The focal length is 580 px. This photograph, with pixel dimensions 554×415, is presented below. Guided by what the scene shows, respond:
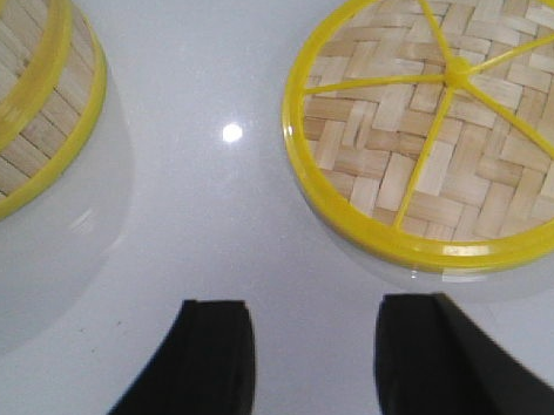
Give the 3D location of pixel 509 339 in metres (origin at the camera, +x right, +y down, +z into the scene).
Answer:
(0.128, 0.073, 0.318)

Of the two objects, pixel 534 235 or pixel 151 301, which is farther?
pixel 151 301

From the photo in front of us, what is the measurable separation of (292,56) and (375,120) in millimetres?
99

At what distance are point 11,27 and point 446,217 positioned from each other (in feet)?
0.86

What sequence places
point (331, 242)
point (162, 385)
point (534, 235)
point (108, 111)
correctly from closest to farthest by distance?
point (162, 385)
point (534, 235)
point (331, 242)
point (108, 111)

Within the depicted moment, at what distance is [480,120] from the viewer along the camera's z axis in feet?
1.09

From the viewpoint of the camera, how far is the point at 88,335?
357 mm

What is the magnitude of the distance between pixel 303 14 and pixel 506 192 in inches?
8.01

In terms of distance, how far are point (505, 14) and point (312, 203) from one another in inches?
6.93

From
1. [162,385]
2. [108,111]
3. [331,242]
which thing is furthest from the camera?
[108,111]

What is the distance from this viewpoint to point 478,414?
3.10 inches

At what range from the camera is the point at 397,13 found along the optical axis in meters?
0.38

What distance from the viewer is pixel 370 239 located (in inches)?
13.11

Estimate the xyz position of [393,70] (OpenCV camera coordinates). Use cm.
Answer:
(7.3, -8.5, 35.5)

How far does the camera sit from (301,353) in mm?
333

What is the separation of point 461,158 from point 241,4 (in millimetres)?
216

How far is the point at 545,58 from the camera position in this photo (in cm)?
34.7

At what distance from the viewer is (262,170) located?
15.02 inches

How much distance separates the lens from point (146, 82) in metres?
0.42

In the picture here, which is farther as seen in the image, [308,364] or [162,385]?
[308,364]

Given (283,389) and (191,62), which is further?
(191,62)

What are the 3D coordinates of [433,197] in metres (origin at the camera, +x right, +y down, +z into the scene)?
(0.090, -0.006, 0.328)

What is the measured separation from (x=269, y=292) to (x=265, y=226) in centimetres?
4.2
